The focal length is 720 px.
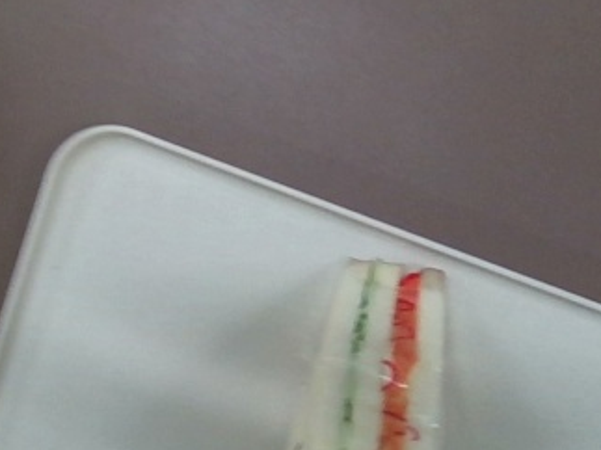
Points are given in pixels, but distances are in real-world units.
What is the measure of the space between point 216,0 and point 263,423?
8.21 inches

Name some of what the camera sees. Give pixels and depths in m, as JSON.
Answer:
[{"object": "tray", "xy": [149, 343], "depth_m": 0.360}]

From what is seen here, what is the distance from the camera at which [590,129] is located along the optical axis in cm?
34.4

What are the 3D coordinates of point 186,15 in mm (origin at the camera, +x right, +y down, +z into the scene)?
(-55, -100, 349)

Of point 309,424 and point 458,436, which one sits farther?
point 458,436

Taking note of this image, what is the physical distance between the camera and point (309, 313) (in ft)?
1.165

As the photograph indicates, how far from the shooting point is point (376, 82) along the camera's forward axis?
346mm

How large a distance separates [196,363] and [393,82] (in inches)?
6.59

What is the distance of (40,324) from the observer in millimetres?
361

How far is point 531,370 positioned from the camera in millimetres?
351

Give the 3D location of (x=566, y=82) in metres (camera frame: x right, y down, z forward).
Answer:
(0.121, -0.065, 0.343)

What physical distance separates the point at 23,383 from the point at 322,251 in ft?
0.560

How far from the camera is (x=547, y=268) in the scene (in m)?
0.348

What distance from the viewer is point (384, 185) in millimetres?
349

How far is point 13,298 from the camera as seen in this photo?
360 mm

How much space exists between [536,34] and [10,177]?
0.861 feet

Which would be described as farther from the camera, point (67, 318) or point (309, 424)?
point (67, 318)
